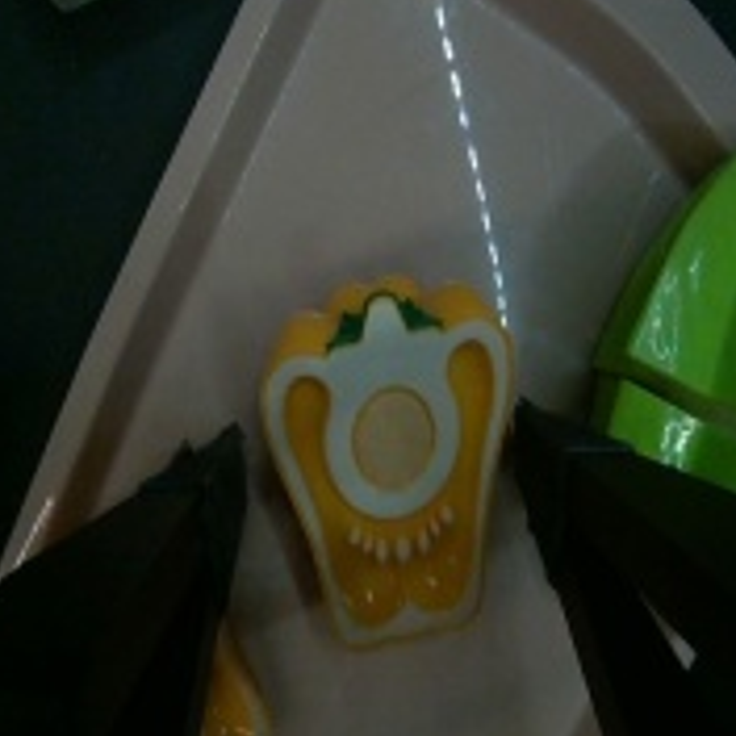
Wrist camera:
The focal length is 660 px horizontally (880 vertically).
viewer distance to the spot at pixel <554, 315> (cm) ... 16
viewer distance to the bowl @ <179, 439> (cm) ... Not found
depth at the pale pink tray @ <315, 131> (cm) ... 15
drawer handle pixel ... Not in the image
